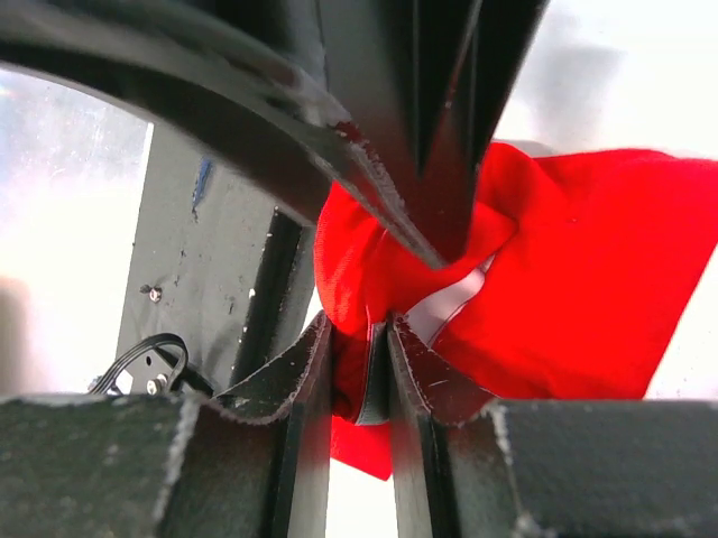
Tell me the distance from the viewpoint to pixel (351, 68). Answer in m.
0.067
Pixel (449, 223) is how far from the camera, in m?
0.115
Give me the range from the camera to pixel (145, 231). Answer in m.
0.279
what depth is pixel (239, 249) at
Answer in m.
0.229
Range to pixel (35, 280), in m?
0.406
